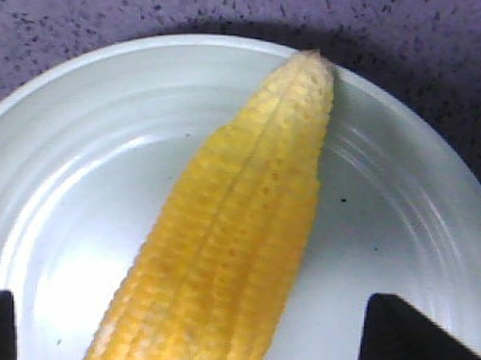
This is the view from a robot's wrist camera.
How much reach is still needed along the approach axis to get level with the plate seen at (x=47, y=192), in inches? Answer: 3.5 inches
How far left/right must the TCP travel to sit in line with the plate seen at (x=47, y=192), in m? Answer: 0.048 meters left
